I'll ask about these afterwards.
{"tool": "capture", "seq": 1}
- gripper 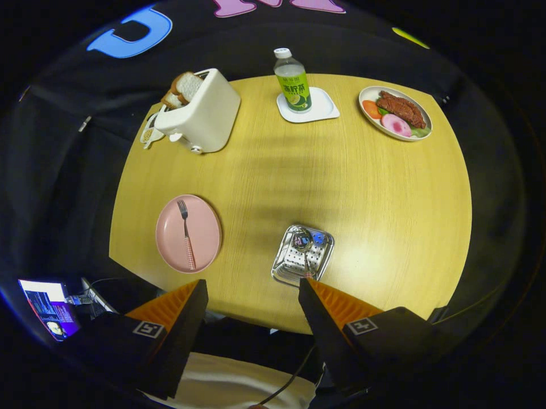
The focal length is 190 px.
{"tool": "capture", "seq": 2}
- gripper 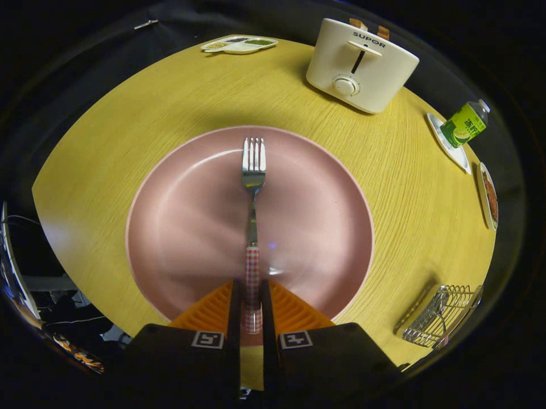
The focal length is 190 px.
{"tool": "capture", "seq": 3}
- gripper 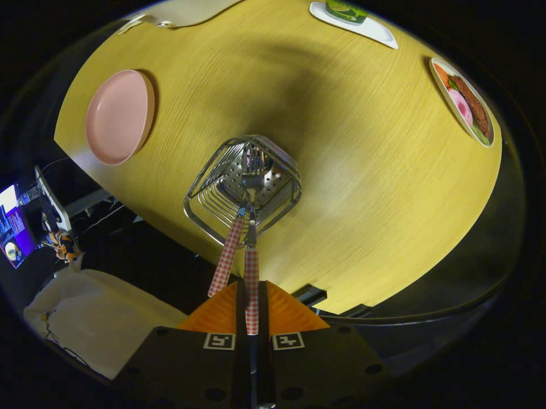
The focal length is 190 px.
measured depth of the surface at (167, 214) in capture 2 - 14cm
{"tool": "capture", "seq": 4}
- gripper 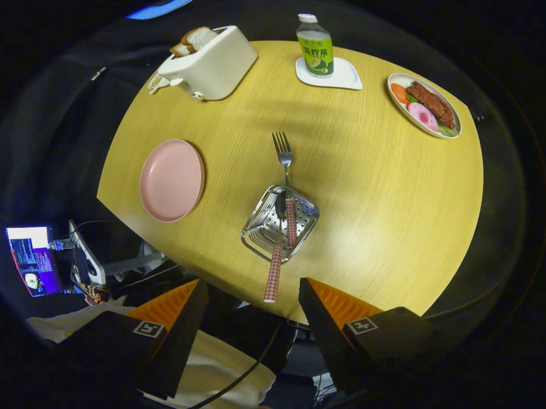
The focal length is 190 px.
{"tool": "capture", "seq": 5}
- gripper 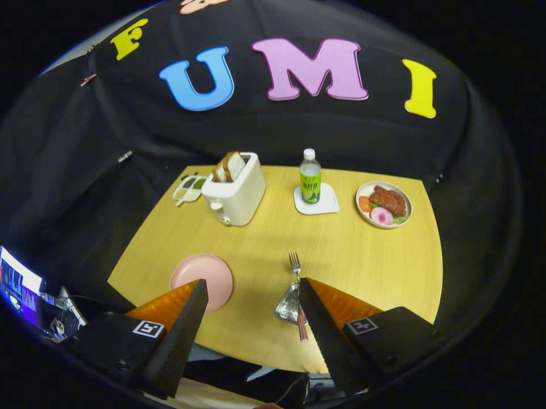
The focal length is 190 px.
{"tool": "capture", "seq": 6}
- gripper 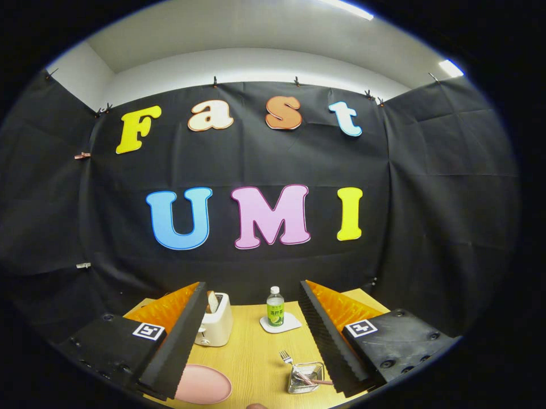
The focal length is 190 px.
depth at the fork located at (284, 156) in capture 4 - 32cm
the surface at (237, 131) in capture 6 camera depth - 87cm
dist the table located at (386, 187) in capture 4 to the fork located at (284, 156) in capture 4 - 20cm
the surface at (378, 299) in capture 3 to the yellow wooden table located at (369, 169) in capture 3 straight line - 34cm
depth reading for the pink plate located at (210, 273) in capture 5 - 48cm
